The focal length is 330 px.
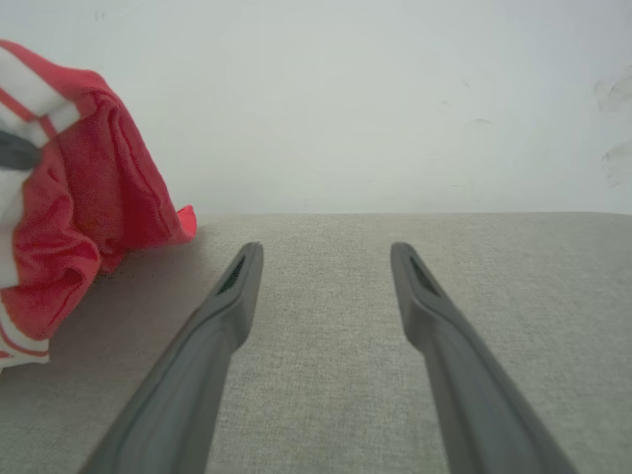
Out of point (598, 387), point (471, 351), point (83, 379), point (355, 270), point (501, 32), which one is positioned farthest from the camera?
point (501, 32)

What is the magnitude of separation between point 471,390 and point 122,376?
8.28 inches

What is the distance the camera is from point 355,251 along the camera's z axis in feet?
0.974

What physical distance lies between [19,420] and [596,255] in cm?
43.7

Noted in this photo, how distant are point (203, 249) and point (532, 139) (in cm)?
48.2

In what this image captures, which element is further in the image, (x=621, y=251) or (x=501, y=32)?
(x=501, y=32)

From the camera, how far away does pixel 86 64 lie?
497mm

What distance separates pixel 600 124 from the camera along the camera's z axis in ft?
1.434

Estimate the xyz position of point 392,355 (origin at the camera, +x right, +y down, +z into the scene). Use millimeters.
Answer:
(46, 72, 194)

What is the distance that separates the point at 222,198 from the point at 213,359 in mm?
541

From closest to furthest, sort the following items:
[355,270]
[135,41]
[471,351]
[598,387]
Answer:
[471,351]
[598,387]
[355,270]
[135,41]

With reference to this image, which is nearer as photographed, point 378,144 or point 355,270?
point 355,270

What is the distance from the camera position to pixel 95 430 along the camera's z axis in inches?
6.64

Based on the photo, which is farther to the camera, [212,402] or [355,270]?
[355,270]

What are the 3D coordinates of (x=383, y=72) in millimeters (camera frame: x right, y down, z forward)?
(95, -234, 446)

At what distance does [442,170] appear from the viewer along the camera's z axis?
50.3 centimetres

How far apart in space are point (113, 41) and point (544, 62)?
0.620 m

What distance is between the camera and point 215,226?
37.4cm

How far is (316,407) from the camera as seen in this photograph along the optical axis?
17.0 cm

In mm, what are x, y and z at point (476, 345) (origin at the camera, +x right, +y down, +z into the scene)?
(35, 24, 68)

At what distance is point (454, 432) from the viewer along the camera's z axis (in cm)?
6.0

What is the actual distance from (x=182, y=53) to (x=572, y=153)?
1.974ft

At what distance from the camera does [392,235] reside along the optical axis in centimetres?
32.6
